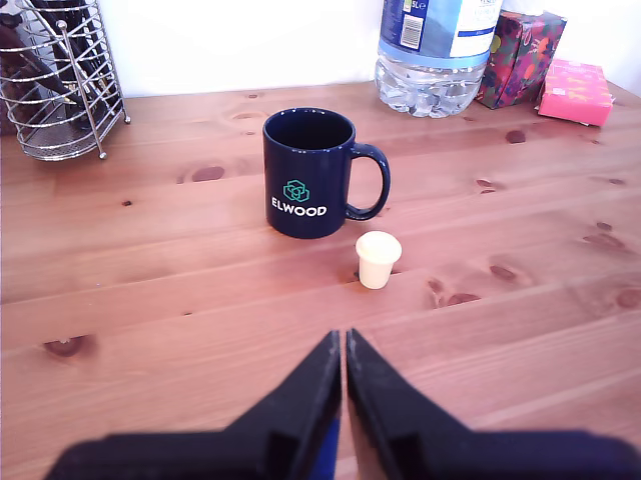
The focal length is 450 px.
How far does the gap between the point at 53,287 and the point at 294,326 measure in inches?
7.84

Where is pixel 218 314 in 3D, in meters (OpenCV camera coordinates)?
(-0.083, 0.056, 0.357)

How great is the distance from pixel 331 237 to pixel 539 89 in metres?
0.475

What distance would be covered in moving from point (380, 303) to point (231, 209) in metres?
0.184

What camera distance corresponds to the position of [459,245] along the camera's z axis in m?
0.437

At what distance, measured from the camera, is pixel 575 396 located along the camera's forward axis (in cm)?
32.0

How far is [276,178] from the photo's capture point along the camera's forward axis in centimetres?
39.8

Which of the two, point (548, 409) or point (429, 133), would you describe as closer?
point (548, 409)

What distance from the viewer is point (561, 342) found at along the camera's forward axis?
35.6 centimetres

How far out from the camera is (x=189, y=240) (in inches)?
16.56

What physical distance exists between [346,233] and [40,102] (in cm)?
32.4

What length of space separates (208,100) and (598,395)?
575mm

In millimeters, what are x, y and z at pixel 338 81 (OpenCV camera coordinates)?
(23, -259, 720)

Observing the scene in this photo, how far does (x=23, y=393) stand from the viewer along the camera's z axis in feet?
0.977

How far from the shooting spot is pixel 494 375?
0.330 m

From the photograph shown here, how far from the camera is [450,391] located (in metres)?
0.318

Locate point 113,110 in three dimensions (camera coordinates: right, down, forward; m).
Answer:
(-0.256, -0.164, 0.556)

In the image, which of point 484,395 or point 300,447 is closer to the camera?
point 300,447

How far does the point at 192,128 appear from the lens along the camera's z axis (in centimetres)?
58.1

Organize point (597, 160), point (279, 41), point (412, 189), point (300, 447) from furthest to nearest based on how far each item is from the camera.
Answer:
point (279, 41), point (597, 160), point (412, 189), point (300, 447)

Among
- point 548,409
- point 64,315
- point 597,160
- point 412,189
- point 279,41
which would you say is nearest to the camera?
point 548,409

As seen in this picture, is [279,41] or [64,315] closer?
[64,315]

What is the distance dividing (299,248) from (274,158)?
87 mm
